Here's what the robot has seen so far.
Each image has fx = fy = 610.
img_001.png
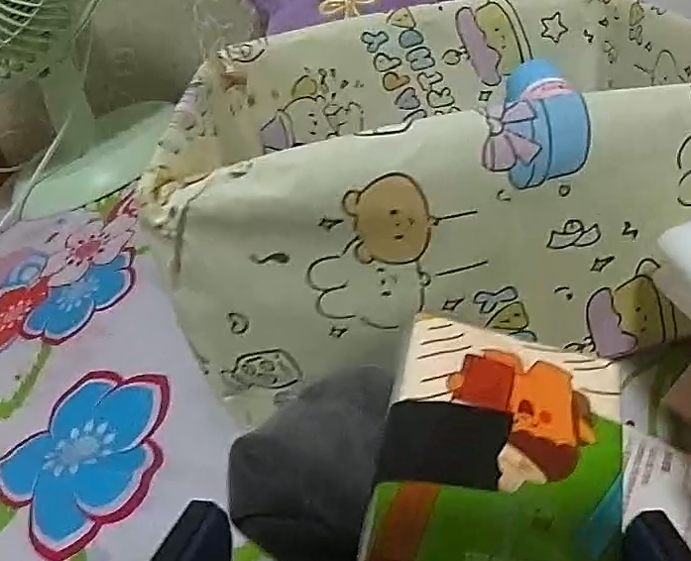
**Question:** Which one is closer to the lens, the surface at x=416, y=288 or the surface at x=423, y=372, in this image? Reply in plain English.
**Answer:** The surface at x=423, y=372, by the look of it.

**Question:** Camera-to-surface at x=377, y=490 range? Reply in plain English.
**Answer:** 4.2 inches or so.

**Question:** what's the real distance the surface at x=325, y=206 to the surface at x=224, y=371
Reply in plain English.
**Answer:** The distance is about 2.4 inches.

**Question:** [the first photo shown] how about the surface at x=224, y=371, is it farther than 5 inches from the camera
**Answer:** Yes

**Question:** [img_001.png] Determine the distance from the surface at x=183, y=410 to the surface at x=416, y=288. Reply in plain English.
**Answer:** 4.6 inches or so.

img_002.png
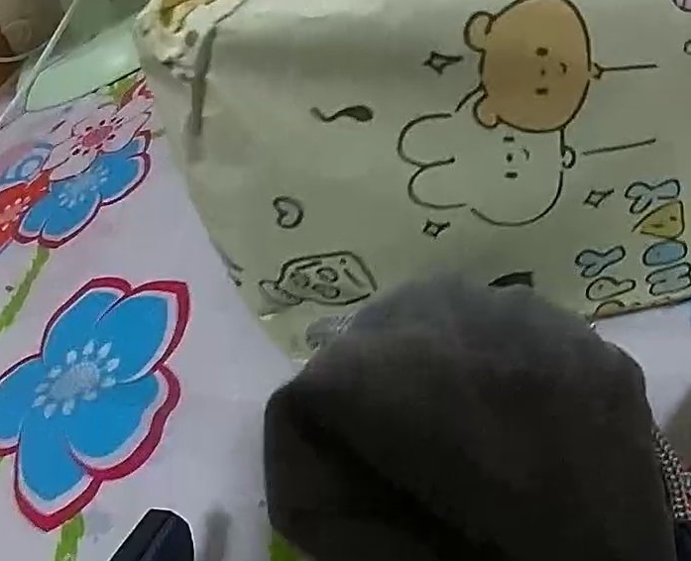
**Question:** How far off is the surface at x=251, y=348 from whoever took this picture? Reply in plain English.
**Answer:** Looks like 6.7 inches.

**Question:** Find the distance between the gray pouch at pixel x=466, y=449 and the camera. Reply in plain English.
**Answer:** Looks like 3.1 inches.

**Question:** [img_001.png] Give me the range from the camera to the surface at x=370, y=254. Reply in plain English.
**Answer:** The surface at x=370, y=254 sits about 6.0 inches away.

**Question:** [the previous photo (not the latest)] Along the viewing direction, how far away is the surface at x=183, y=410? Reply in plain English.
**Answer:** Approximately 8.9 inches.

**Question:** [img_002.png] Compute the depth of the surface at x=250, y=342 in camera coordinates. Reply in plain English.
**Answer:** About 6.8 inches from the camera.

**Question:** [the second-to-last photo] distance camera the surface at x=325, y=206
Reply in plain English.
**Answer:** 5.6 inches, roughly.

